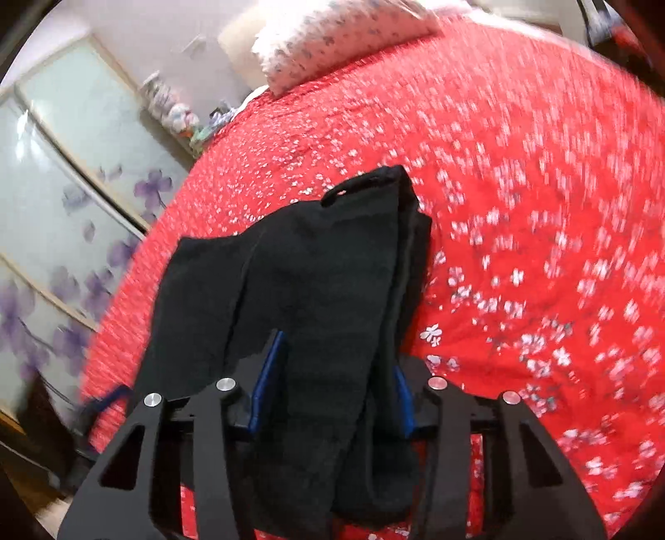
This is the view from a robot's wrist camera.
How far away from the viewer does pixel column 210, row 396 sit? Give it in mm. 67 millimetres
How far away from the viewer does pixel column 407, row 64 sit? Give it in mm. 446 millimetres
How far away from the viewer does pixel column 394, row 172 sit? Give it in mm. 157 millimetres
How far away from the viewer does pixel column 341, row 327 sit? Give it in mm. 131 millimetres
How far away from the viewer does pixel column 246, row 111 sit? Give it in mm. 1021 millimetres
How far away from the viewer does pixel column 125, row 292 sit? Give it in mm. 515 millimetres
